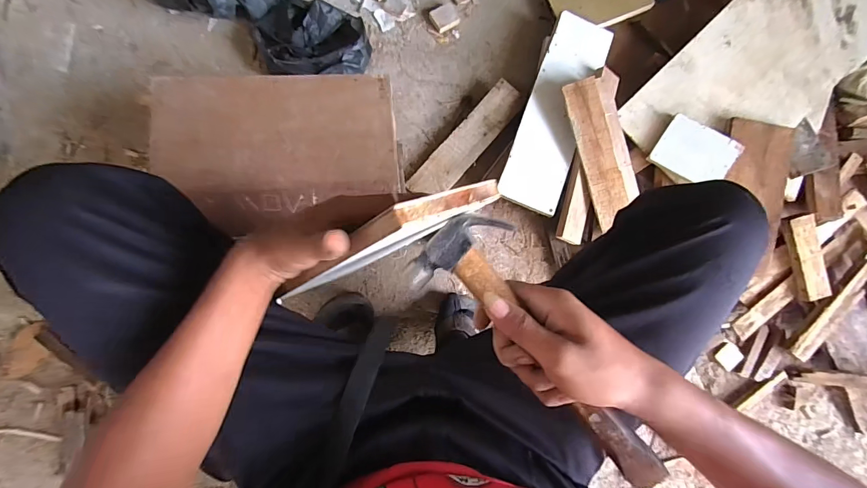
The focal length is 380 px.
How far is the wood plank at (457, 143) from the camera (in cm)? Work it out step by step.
Edges: (514, 87), (421, 192)
Actual size ≈ 27.6 cm
Size in the image = √((514 - 421)² + (192 - 87)²) = 140 px
Distance from the camera = focal length × actual size / size in the image = 380 × 27.6 / 140 = 74.9 cm
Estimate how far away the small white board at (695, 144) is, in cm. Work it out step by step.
Edges: (663, 132), (726, 174)
Actual size ≈ 14.5 cm
Size in the image = √((726 - 663)² + (174 - 132)²) = 76 px
Distance from the camera = focal length × actual size / size in the image = 380 × 14.5 / 76 = 72.5 cm
